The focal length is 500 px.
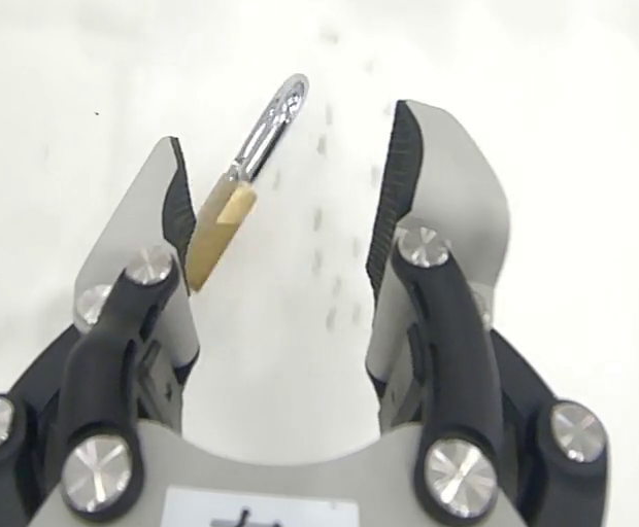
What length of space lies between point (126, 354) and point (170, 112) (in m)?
0.13

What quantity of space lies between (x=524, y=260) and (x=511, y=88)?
0.232ft

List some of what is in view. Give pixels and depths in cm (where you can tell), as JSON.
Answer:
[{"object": "silver shackle", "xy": [276, 119], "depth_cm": 18.3}, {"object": "padlock", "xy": [223, 229]}]

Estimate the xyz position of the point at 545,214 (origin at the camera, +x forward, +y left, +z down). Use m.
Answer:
(0.200, -0.089, -0.019)

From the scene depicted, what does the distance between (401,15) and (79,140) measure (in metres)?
0.14

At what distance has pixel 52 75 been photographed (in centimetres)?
17.7

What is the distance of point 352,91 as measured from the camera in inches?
7.53

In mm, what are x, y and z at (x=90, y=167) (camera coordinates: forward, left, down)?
(177, 86, -35)

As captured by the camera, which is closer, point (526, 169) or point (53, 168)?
point (53, 168)

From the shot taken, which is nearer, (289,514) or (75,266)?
(289,514)

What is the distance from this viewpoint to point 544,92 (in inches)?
8.00

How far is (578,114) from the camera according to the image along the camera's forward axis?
8.06 inches

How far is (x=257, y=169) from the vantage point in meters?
0.18

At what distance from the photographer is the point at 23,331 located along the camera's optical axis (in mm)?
172

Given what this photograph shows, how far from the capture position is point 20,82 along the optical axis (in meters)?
0.17

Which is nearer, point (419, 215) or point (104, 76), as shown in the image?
point (419, 215)

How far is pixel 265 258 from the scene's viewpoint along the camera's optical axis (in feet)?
0.60

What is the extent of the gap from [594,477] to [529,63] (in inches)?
7.07
